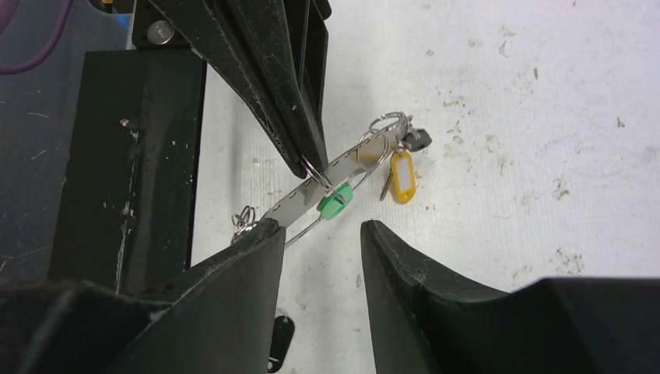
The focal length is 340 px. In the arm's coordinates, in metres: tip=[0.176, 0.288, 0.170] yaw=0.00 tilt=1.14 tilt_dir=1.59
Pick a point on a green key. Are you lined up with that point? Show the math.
Green key: pixel (331, 206)
Going straight down, the gripper lands at: (332, 254)
Error right in the image ~ 0.004 m
Error up in the image ~ 0.012 m
Image right, in the arm's axes = (cos(yaw), sin(yaw)) = (cos(0.00), sin(0.00)) = (1.000, 0.000)
Image up, in the arm's axes = (-sin(yaw), cos(yaw)) = (0.000, 1.000)
Move = error right * image right + error up * image up = 0.004 * (1.000, 0.000) + 0.012 * (0.000, 1.000) = (0.004, 0.012) m
Target = tip + move = (0.176, 0.288) + (0.004, 0.012) = (0.180, 0.300) m
Length of the move = sqrt(0.004**2 + 0.012**2) = 0.013 m
Lined up (within 0.02 m)? 0.013 < 0.02, so yes
